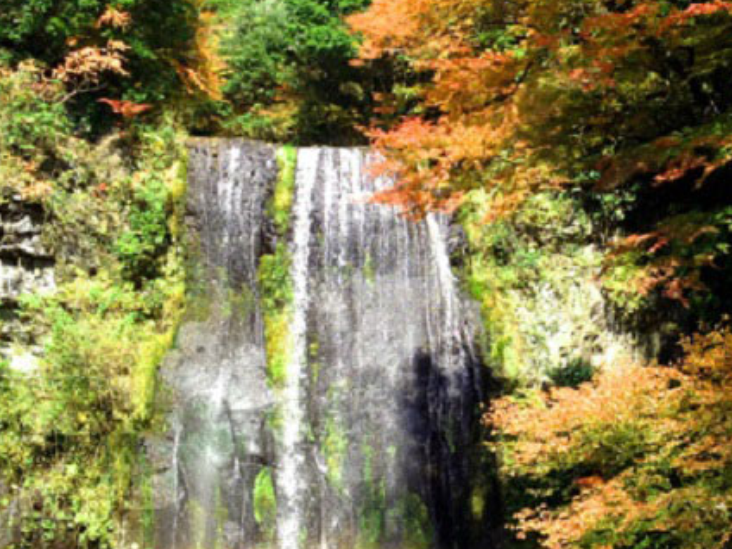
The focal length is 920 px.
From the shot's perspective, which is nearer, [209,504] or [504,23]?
[504,23]

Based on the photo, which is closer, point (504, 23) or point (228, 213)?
point (504, 23)

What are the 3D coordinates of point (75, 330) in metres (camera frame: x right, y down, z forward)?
(-4.12, 0.77, 14.41)

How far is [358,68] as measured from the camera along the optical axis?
22.5 metres

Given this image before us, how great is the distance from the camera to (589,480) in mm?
7246

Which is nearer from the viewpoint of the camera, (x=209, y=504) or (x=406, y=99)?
(x=209, y=504)

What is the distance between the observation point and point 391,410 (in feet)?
46.1

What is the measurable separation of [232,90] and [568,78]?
1650 centimetres

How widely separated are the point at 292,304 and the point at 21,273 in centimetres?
405

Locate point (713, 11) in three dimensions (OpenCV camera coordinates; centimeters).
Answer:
(303, -231, 761)

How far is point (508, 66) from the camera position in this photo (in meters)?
9.48

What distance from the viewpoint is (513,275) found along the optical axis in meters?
14.8

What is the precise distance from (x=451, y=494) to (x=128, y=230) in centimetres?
709

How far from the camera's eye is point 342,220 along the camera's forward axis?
54.4ft

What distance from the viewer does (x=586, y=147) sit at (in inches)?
370

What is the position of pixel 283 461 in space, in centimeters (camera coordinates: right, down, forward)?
(-109, 260, 1360)

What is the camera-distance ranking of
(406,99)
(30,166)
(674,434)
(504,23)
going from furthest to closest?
1. (406,99)
2. (30,166)
3. (504,23)
4. (674,434)

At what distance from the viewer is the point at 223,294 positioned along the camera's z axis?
15.7m

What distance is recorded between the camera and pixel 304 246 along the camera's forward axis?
644 inches

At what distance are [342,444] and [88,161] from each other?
682 cm

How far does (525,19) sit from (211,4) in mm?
20265

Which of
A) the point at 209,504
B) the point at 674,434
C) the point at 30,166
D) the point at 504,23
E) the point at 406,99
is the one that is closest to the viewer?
the point at 674,434

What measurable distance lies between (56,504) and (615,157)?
29.2 feet
